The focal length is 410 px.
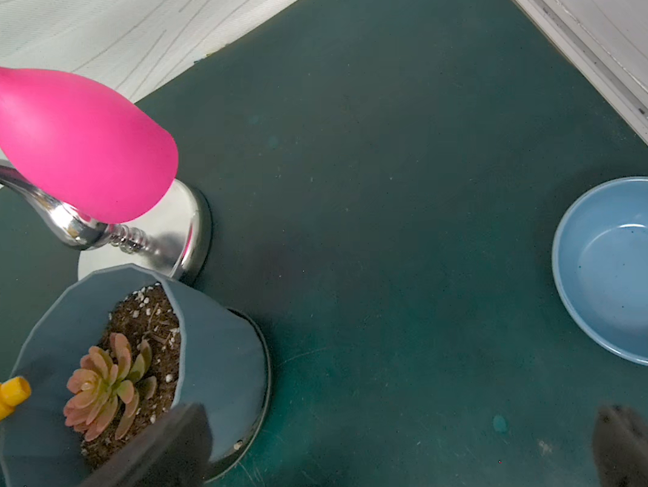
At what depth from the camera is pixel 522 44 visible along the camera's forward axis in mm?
377

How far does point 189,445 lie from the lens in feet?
0.340

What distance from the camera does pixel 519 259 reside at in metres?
0.322

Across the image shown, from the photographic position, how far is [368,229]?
15.15 inches

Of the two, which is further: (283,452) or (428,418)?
(283,452)

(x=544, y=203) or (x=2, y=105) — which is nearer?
(x=2, y=105)

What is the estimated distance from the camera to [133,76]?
1.858ft

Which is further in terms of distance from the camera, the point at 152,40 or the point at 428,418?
the point at 152,40

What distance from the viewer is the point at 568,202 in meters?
0.318

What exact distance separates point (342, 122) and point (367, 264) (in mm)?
152

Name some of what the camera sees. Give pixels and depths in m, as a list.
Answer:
- pinkish succulent (105, 387): 0.305 m
- mat (396, 160): 0.395 m

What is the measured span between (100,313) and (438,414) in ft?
0.877

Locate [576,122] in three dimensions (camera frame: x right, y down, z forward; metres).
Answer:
(0.230, -0.102, 0.333)

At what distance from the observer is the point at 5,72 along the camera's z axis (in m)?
0.248

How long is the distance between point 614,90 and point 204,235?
1.421 ft

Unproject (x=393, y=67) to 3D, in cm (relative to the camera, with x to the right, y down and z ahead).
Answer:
(7.9, -18.3, 43.0)

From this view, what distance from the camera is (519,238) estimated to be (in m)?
0.327

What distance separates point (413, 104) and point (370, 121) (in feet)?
0.160
